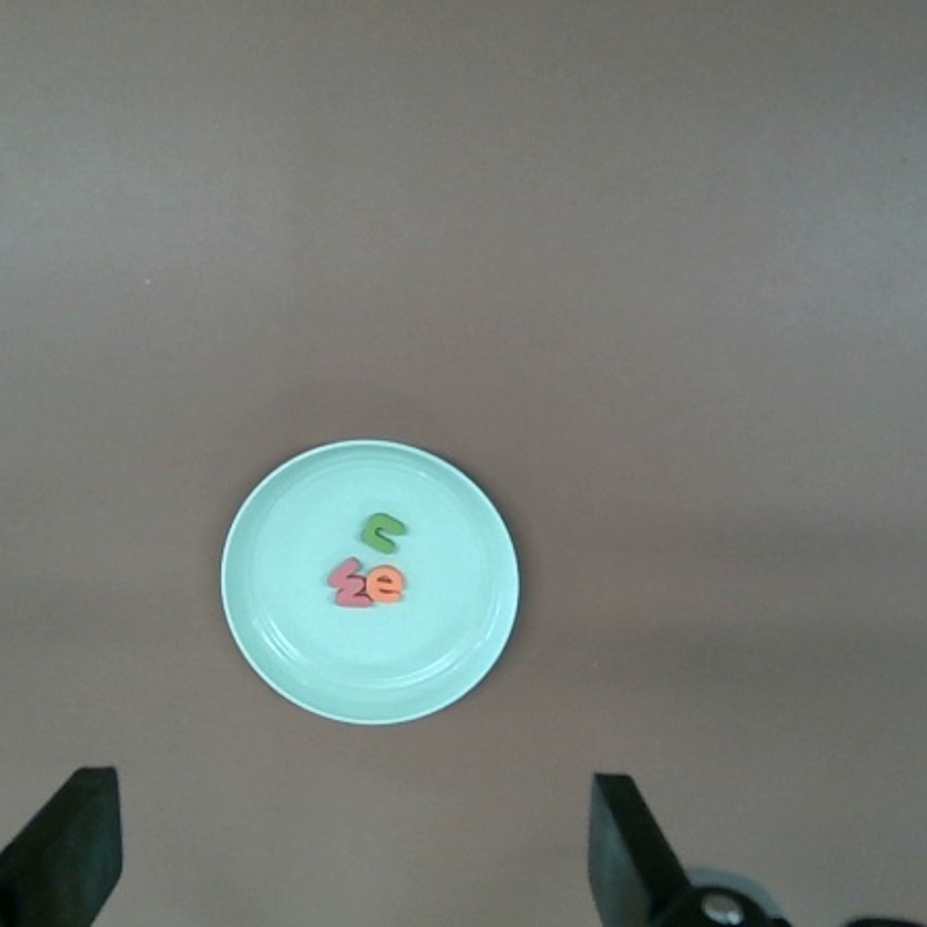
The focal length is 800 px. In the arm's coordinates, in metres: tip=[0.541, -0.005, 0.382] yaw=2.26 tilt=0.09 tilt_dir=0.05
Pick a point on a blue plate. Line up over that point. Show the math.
Blue plate: at (379, 663)
Where the gripper would land: (422, 484)
Offset right in the picture ≈ -0.032 m
Offset up in the picture ≈ -0.129 m
Picture right, in the arm's axes = (cos(yaw), sin(yaw)) = (cos(2.26), sin(2.26)) = (-0.636, 0.772)
Picture up, in the arm's axes = (-sin(yaw), cos(yaw)) = (-0.772, -0.636)
Move = offset right · picture right + offset up · picture up = -0.032 · (-0.636, 0.772) + (-0.129) · (-0.772, -0.636) = (0.120, 0.057) m
New position = tip + move = (0.541, -0.005) + (0.120, 0.057) = (0.661, 0.052) m
Distance to move = √(0.120² + 0.057²) = 0.133 m
Lined up before the move (within 0.02 m)? 0.133 ≥ 0.02, so no
